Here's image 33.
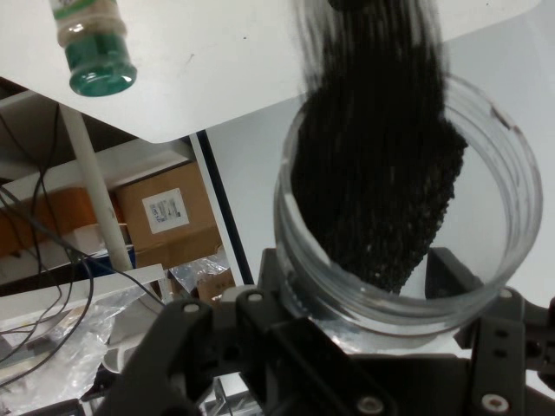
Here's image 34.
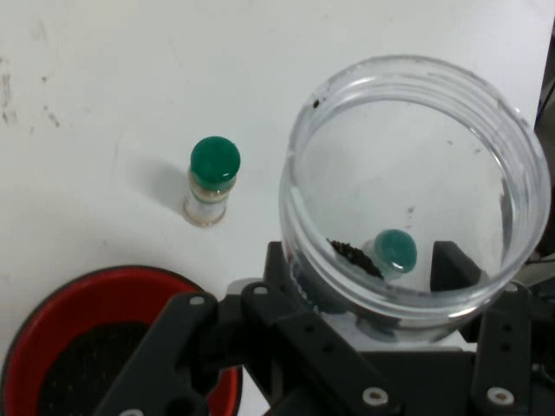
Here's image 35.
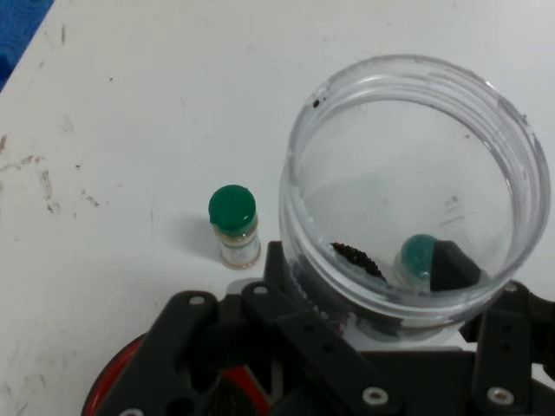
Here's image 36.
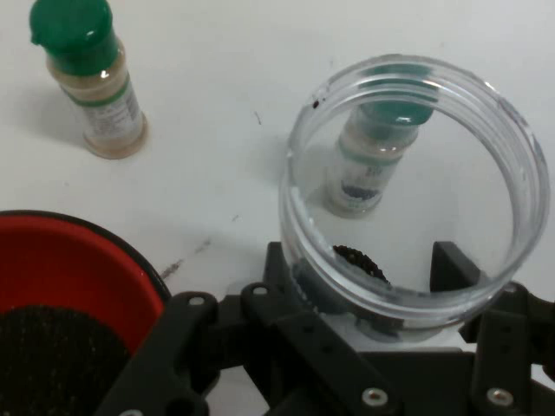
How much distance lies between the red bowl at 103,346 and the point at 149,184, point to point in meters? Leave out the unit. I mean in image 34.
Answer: 0.147
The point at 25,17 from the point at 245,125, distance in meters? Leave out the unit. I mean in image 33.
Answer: 0.550
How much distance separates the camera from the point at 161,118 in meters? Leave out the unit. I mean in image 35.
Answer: 0.560
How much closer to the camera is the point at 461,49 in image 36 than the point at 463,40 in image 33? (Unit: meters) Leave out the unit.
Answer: 0.447
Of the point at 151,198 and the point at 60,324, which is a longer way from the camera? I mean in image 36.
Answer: point at 151,198
